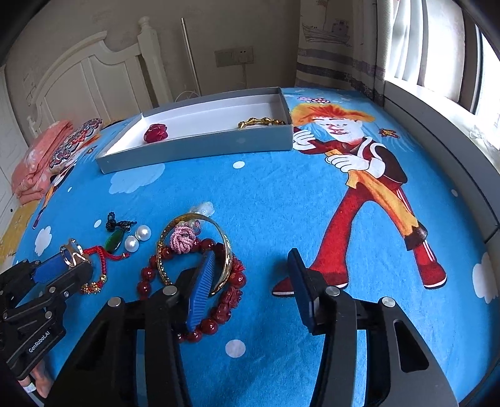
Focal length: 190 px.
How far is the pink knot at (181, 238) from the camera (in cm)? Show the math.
True size ≈ 2.1 cm
Edge pixels: (175, 252), (188, 226)
Size in pixels = √((188 − 175)² + (252 − 226)²) = 29 px
Distance from the camera = focal length × true size / size in pixels = 190 × 2.1 / 29 = 13.8 cm
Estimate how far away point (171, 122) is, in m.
0.317
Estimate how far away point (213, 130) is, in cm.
26.3
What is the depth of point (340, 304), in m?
0.065
